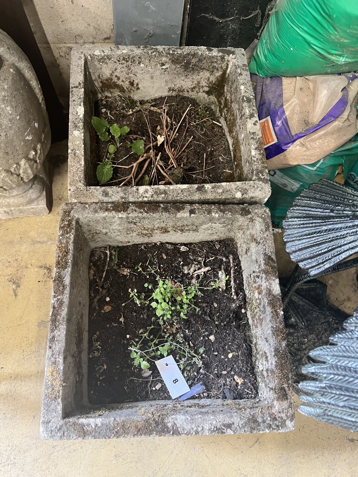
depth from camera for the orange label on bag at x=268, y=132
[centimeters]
96.0 cm

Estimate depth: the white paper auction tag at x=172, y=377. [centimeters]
79.6 cm

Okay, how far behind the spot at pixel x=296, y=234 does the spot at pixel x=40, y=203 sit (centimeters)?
38.1 cm

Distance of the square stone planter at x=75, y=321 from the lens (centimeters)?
74.4 cm

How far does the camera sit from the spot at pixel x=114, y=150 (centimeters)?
88.3 cm

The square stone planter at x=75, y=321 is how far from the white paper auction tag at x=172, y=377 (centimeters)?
22.3 cm

